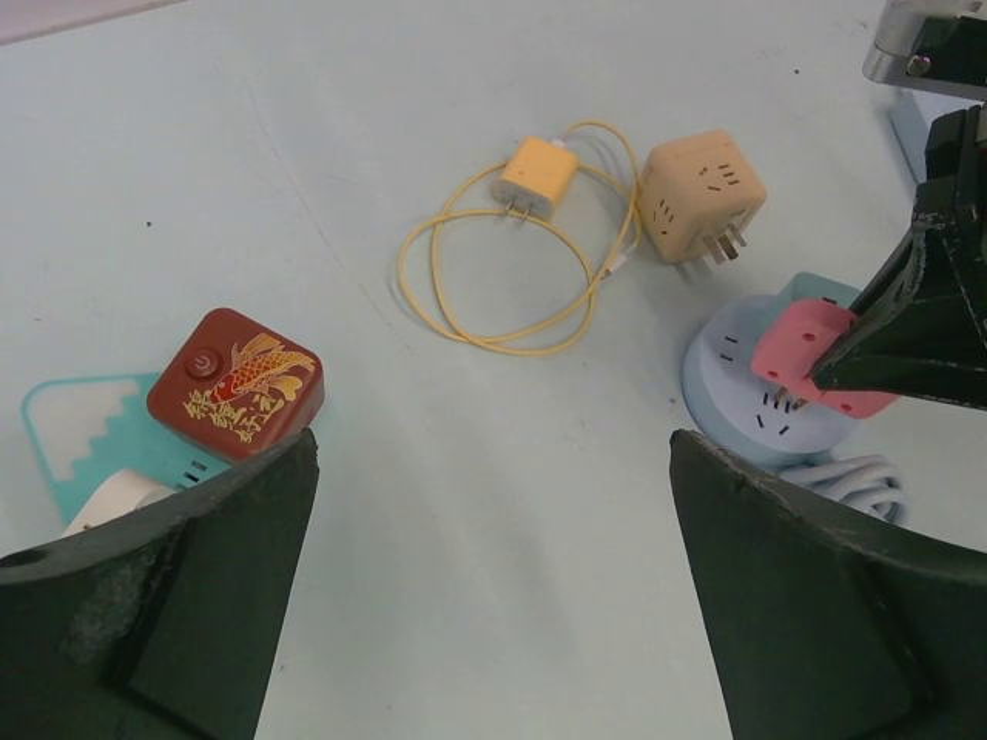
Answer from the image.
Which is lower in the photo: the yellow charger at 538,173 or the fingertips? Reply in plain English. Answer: The fingertips are lower in the photo.
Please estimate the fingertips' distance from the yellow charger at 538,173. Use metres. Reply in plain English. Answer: The gap between the jaw tips and the yellow charger at 538,173 is about 0.286 metres.
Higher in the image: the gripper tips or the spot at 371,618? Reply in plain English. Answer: The gripper tips are higher in the image.
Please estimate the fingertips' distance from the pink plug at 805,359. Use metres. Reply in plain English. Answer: The gap between the jaw tips and the pink plug at 805,359 is about 0.209 metres.
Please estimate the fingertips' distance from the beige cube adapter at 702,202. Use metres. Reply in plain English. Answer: The gap between the jaw tips and the beige cube adapter at 702,202 is about 0.267 metres.
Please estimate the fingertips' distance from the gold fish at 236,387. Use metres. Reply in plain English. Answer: The gap between the jaw tips and the gold fish at 236,387 is about 0.152 metres.
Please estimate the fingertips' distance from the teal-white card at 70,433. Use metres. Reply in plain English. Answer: The gap between the jaw tips and the teal-white card at 70,433 is about 0.297 metres.
